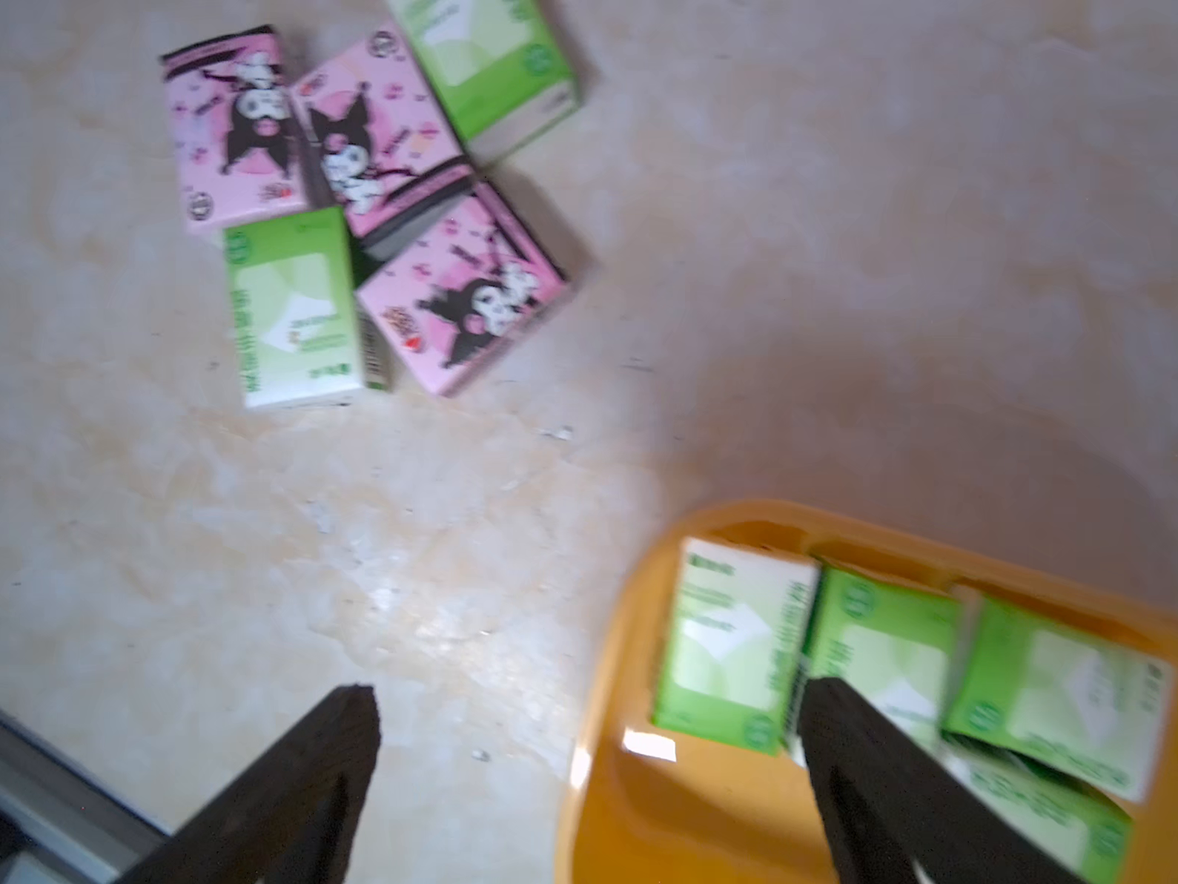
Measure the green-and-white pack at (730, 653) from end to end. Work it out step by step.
Actual size ≈ 6.9 cm
Opposite edges: (713, 739), (752, 549)
Size in pixels = √((752 - 713)² + (739 - 549)²) = 194 px
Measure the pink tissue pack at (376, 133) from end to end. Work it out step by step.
Actual size ≈ 7.3 cm
Opposite edges: (336, 56), (420, 215)
Size in pixels = √((420 - 336)² + (215 - 56)²) = 180 px
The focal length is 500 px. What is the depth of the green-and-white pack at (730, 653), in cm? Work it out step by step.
Distance = focal length · actual size / size in pixels = 500 · 6.9 / 194 = 17.8 cm
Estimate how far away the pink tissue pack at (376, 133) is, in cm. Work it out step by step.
Distance = focal length · actual size / size in pixels = 500 · 7.3 / 180 = 20.3 cm
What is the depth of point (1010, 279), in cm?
22.3
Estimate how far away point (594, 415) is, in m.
0.228
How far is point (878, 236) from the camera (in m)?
0.225
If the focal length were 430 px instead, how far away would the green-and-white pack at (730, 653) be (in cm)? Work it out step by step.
Distance = focal length · actual size / size in pixels = 430 · 6.9 / 194 = 15.3 cm
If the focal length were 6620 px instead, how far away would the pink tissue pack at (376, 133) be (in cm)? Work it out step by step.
Distance = focal length · actual size / size in pixels = 6620 · 7.3 / 180 = 268.5 cm
